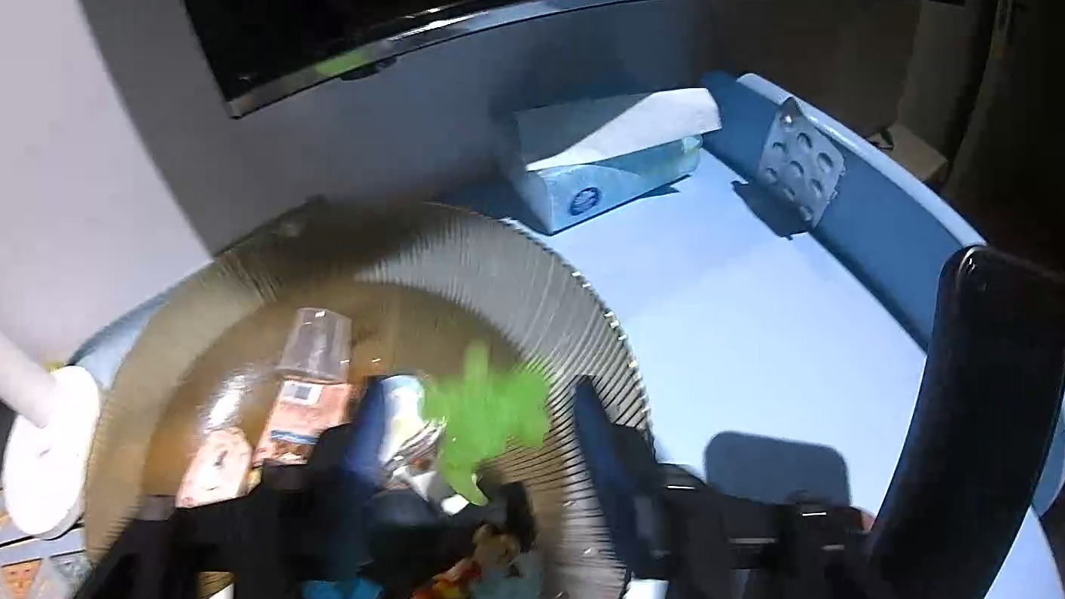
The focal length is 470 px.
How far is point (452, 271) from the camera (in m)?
0.25
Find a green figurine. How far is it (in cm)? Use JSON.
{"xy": [485, 410], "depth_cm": 21.8}
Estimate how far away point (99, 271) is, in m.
0.28
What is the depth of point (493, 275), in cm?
23.1
